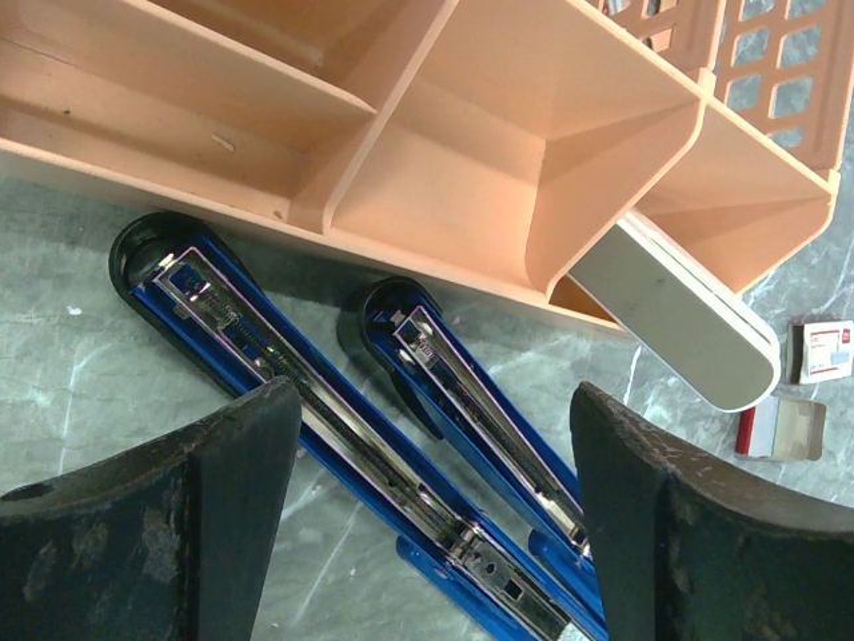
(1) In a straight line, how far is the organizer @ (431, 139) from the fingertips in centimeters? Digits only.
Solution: 8.2
